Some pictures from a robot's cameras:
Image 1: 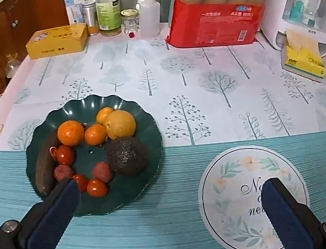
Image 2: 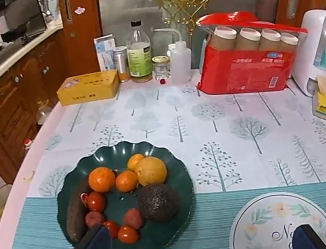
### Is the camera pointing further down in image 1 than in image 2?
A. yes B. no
A.

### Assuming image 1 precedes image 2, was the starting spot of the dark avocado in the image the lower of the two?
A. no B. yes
A.

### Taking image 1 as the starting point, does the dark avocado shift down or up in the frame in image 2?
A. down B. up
A.

